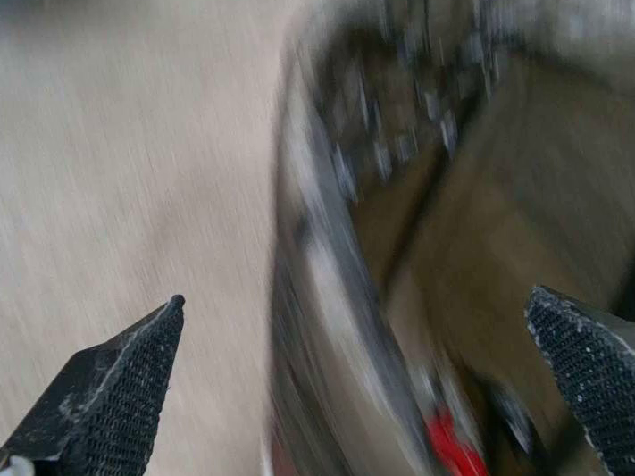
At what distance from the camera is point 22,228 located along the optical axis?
0.367 m

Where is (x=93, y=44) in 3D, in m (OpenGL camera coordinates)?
(-0.242, 0.156, -0.478)

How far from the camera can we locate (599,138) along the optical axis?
0.256 meters

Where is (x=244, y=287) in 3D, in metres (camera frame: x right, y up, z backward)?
(-0.067, -0.034, -0.397)

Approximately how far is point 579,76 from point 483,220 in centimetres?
9.4

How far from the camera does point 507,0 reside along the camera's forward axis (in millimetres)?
233

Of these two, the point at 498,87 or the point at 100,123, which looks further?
the point at 100,123

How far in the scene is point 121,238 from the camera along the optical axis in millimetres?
387

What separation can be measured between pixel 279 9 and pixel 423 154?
0.382 metres

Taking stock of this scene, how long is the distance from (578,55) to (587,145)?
4.2cm

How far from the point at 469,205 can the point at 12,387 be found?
1.135 feet

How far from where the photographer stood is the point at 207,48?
20.67 inches

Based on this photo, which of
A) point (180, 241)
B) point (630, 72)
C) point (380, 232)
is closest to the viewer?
point (630, 72)

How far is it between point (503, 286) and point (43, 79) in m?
0.453

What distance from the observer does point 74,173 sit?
40.3 cm

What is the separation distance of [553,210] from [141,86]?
15.90 inches

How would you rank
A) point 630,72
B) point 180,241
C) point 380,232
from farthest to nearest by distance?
point 180,241 → point 380,232 → point 630,72

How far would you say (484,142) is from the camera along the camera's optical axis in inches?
11.36

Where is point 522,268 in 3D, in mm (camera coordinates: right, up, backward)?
(148, -17, -313)

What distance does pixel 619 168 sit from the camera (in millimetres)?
254

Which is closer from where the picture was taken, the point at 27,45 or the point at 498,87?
the point at 498,87

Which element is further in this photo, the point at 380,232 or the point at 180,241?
the point at 180,241

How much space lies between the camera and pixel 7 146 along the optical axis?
39.7 cm
